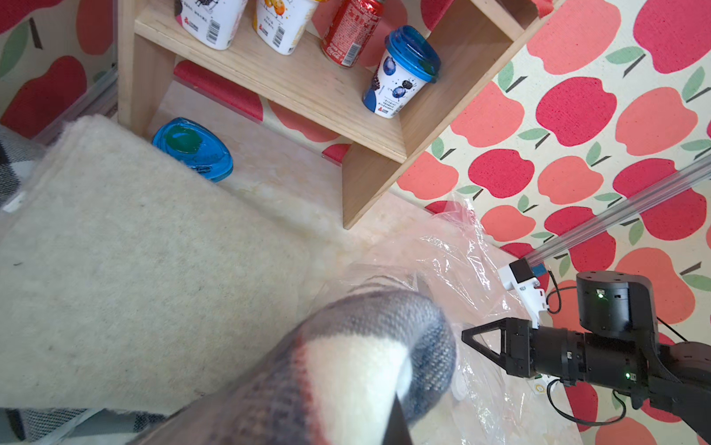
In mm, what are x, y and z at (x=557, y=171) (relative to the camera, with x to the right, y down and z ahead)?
(535, -127, 754)

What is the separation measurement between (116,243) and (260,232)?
13.6 cm

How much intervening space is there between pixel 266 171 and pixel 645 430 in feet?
3.243

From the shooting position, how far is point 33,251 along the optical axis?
0.252 meters

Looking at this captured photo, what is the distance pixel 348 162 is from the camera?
2.293 ft

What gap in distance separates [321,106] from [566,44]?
496 millimetres

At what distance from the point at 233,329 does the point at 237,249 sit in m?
0.081

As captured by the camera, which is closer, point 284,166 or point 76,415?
point 76,415

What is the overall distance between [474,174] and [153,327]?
0.734m

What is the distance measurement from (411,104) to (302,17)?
21.5 centimetres

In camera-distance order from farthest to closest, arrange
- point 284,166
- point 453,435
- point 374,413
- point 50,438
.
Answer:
point 284,166 > point 453,435 > point 50,438 > point 374,413

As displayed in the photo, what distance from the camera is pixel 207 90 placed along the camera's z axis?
0.625 m

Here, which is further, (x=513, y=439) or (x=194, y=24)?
(x=513, y=439)

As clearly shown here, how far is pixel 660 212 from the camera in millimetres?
746

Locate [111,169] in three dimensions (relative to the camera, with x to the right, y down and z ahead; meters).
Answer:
(-0.233, -0.048, 0.296)

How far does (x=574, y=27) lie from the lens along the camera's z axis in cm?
51.9

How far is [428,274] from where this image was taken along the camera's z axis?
0.690 meters

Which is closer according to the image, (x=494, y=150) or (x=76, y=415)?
(x=76, y=415)

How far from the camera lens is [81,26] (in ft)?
1.472

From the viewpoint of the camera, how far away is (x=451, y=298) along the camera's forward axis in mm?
693

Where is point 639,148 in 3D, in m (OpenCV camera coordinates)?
(0.696, -0.169, 0.687)

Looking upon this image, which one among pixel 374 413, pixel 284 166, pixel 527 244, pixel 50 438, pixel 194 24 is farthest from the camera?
pixel 527 244

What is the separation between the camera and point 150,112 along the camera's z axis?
49.0 cm
